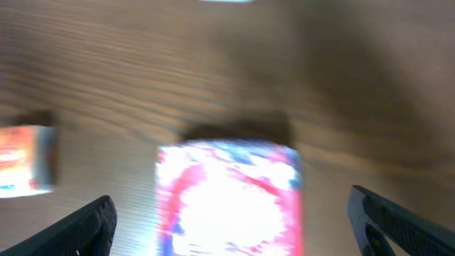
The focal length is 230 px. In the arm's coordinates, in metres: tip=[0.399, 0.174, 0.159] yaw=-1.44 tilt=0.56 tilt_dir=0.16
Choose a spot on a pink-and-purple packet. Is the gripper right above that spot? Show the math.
Pink-and-purple packet: at (229, 182)
Spot straight below the gripper: (227, 182)
Offset right in the image ≈ 0.002 m
Offset up in the image ≈ 0.000 m
Image right, in the arm's axes = (cos(yaw), sin(yaw)) = (cos(-1.44), sin(-1.44)) = (0.130, -0.991)
Image up, in the arm's axes = (-sin(yaw), cos(yaw)) = (0.991, 0.130)
Move = offset right * image right + offset up * image up = 0.002 * (0.130, -0.991) + 0.000 * (0.991, 0.130) = (0.000, -0.002) m
New position = tip + move = (0.399, 0.174) + (0.000, -0.002) = (0.399, 0.172) m
Length of the move = sqrt(0.000^2 + (-0.002)^2) = 0.002 m
Lined up (within 0.02 m)? 0.002 < 0.02, so yes
